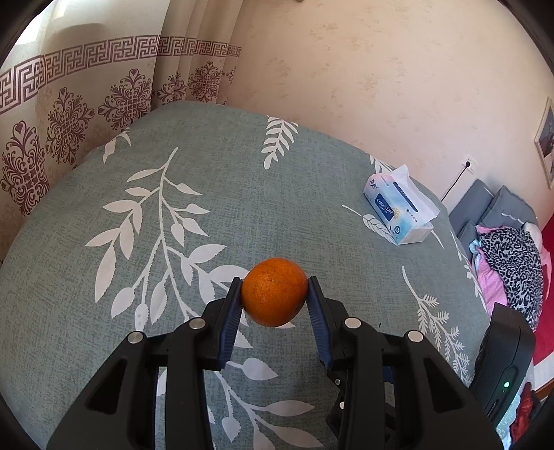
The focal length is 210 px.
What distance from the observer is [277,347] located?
15.8cm

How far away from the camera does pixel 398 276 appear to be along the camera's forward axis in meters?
0.253

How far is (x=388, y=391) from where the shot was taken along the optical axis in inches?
5.72

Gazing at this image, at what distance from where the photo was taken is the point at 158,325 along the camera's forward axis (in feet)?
0.447

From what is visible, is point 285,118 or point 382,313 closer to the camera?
point 382,313

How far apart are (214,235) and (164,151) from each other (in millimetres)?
169

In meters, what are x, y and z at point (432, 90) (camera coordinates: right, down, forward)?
(0.824, -0.725, 0.701)

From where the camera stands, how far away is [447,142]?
883mm

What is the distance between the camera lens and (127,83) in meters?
0.254

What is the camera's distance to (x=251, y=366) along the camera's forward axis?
0.462 feet

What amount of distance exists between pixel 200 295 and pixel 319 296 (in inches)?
4.38

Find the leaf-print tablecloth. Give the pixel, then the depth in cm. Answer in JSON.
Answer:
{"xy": [242, 173], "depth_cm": 28.9}

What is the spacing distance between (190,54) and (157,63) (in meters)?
0.103

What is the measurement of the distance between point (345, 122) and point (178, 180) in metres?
0.957

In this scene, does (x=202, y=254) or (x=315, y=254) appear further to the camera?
(x=315, y=254)

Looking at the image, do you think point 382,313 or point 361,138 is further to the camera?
point 361,138

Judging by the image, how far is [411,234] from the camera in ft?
0.920

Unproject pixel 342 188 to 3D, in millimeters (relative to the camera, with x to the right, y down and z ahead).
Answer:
(117, -69, 349)
